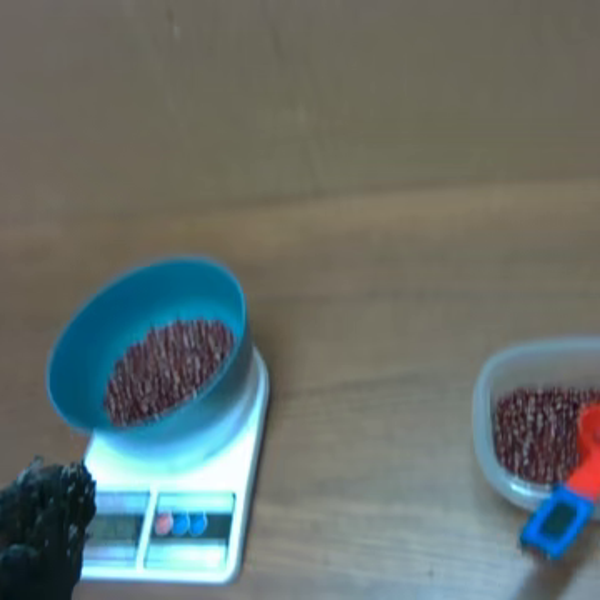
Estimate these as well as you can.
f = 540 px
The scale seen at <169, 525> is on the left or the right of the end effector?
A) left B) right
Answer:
A) left
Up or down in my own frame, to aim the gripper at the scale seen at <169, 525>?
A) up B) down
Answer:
B) down
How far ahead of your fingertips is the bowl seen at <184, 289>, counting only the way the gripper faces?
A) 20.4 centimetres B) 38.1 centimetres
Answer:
B) 38.1 centimetres
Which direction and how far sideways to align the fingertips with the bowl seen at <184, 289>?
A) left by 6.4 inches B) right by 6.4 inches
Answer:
A) left by 6.4 inches
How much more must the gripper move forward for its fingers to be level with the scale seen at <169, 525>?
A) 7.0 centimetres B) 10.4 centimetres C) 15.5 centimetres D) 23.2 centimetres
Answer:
D) 23.2 centimetres
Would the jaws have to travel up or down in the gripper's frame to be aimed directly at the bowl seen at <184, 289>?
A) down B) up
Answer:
A) down
